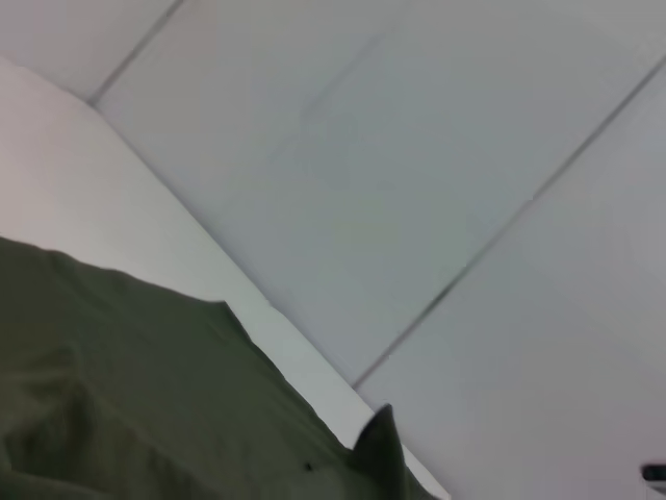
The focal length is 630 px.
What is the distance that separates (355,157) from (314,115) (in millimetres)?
114

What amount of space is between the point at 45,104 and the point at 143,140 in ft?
0.837

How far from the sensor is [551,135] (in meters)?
0.921

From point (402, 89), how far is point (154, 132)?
1.556ft

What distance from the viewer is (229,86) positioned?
115.4 centimetres

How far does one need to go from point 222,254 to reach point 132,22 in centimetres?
50.5

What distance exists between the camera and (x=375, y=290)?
0.965 meters

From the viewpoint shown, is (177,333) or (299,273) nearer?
(177,333)

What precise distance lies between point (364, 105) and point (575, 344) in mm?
493

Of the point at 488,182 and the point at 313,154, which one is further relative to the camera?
the point at 313,154

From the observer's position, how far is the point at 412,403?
0.907 m

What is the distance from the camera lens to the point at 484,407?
0.872 meters

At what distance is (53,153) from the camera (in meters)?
0.766

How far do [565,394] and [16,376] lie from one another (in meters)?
0.703

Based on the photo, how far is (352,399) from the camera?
0.875 meters

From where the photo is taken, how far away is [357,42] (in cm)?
107.8

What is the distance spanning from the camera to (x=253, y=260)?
105.4 centimetres

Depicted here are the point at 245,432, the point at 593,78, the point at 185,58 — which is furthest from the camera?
the point at 185,58

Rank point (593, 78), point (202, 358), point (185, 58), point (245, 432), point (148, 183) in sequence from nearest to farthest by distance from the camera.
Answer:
point (245, 432) → point (202, 358) → point (593, 78) → point (148, 183) → point (185, 58)

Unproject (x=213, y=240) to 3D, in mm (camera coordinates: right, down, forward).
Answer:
(-190, -24, 1072)

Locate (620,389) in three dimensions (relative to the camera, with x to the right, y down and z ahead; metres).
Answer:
(0.376, 0.172, 0.818)

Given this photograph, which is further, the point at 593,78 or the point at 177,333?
the point at 593,78

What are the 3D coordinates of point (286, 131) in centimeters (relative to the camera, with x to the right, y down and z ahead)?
(-6.7, -21.1, 108.9)
